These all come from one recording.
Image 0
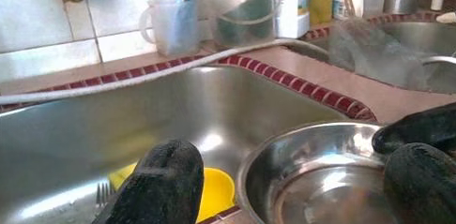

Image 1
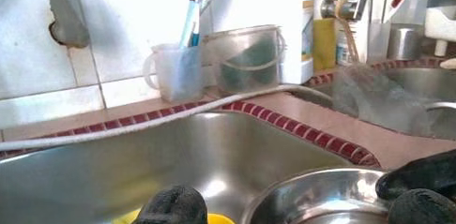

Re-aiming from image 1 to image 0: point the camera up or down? down
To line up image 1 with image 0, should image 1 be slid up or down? up
